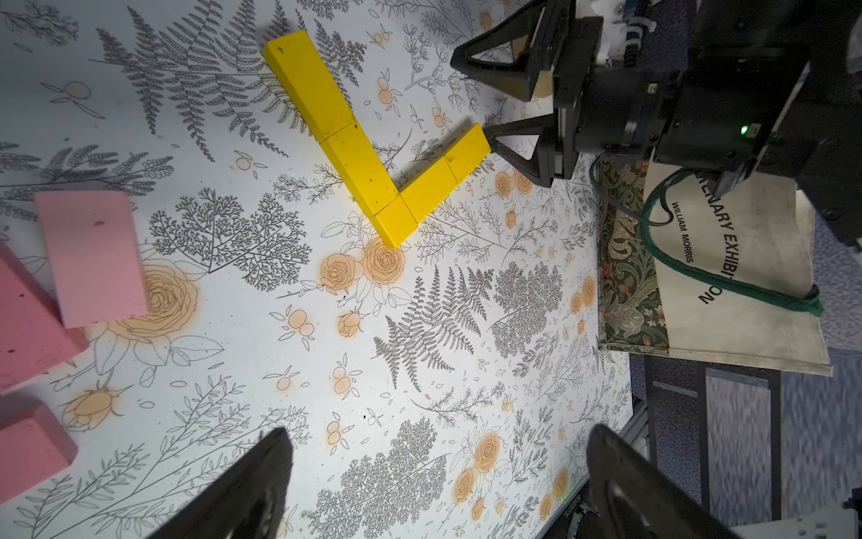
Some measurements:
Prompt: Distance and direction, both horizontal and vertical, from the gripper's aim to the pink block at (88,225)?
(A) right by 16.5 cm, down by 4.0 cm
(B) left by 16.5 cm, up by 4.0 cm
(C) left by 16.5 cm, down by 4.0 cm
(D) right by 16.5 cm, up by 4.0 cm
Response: (B) left by 16.5 cm, up by 4.0 cm

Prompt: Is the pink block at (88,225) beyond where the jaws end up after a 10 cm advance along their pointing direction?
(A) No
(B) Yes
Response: (A) No

